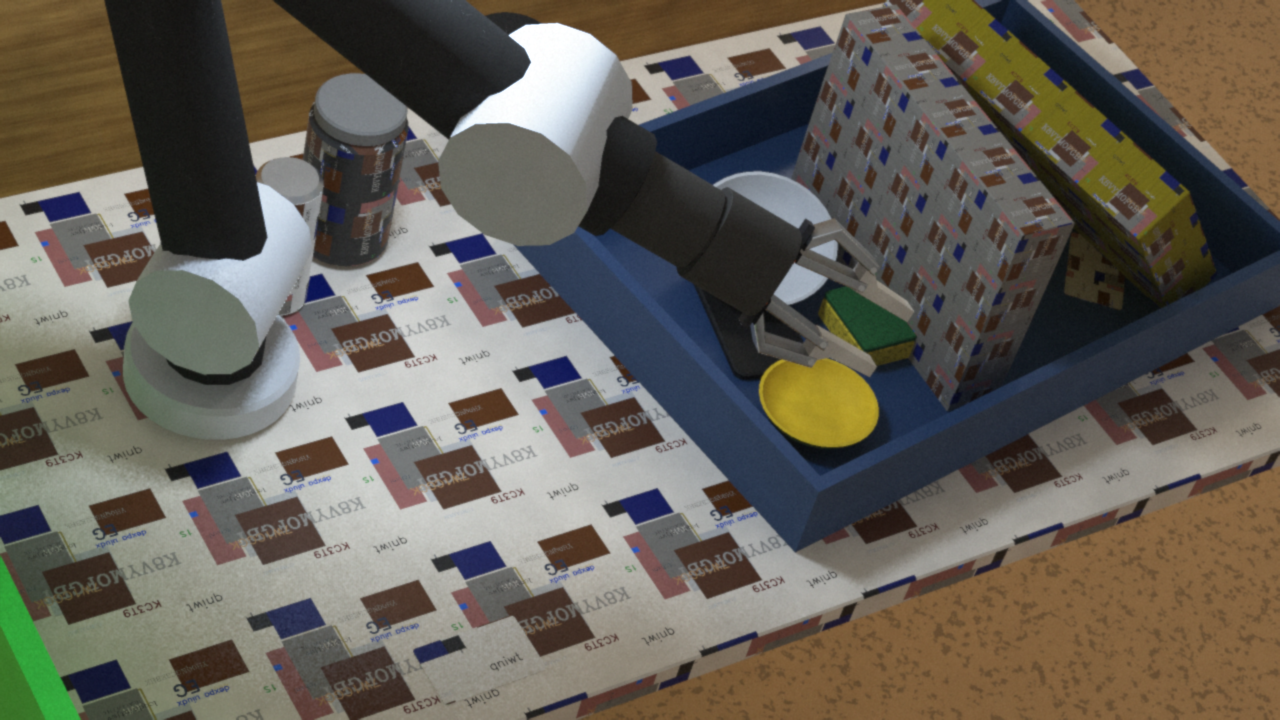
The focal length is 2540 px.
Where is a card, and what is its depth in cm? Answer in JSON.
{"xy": [1092, 275], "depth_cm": 229.8}
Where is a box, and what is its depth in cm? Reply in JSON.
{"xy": [931, 201], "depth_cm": 209.3}
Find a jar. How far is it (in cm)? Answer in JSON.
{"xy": [355, 166], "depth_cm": 203.1}
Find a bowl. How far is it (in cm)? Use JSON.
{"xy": [819, 403], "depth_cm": 211.2}
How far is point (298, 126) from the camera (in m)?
2.424
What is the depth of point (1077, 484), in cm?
211.8
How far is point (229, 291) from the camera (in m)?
1.852
